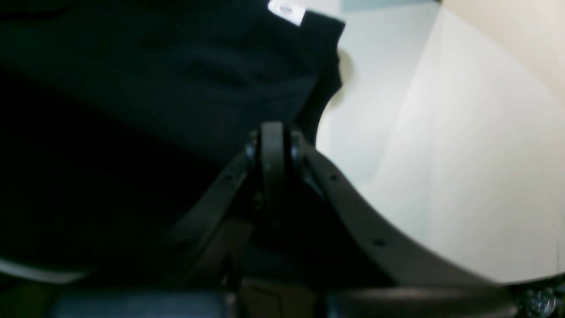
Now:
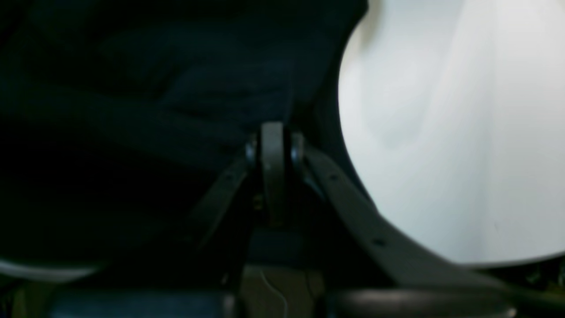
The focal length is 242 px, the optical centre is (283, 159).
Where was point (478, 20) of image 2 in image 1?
[424, 88]
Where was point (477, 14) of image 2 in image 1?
[423, 84]
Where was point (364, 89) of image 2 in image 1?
[331, 139]
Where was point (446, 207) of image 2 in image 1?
hidden
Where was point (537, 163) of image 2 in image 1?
[471, 205]
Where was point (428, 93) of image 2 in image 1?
[383, 145]
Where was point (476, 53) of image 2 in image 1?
[422, 114]
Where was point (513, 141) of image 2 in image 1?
[451, 186]
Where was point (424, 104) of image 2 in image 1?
[379, 153]
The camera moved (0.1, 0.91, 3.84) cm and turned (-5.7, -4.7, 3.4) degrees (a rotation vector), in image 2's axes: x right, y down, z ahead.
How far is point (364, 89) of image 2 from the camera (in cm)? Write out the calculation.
Same point in image 1: (331, 139)
Lens distortion: small
Without the rotation = (331, 139) rotated by (5.7, 4.7, -3.4) degrees = (351, 110)
Parallax in y = 110 - 89 = 21 px
Pixels from centre = 110 - 159 = -49 px
Depth = (focal length * move down - pixels from centre * move ahead) / parallax = (242 * 0.91 - (-49) * 3.84) / 21 = (220.22 - (-188.16)) / 21 = 408.38 / 21 = 19.4 cm
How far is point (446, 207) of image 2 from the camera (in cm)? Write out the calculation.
Same point in image 1: hidden, so can't triangulate
Depth by eye ≈ 20.0 cm
